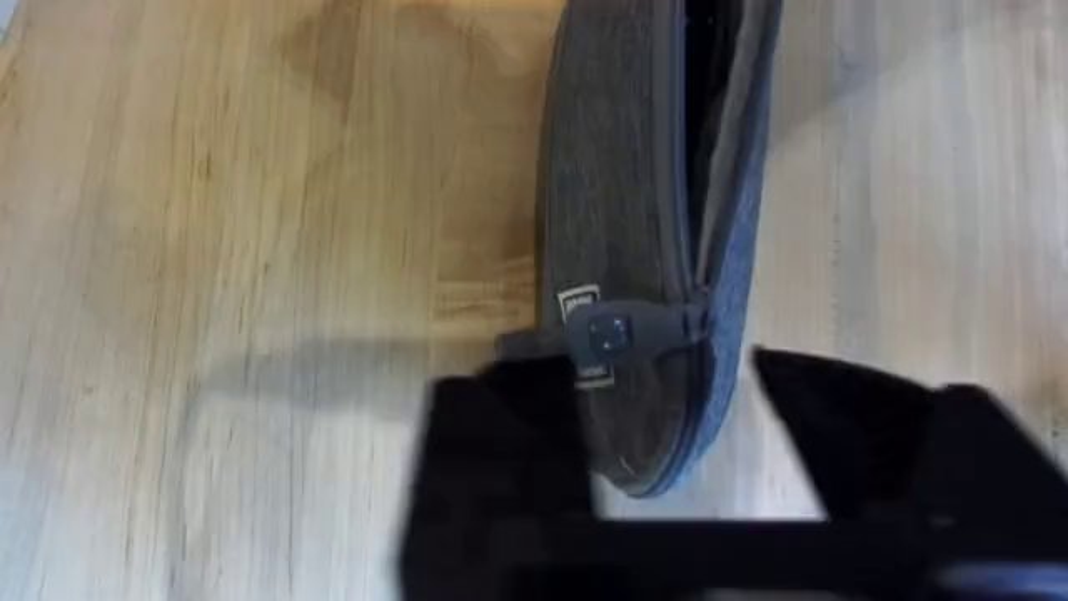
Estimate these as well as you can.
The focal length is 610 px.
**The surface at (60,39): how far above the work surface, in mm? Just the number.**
0

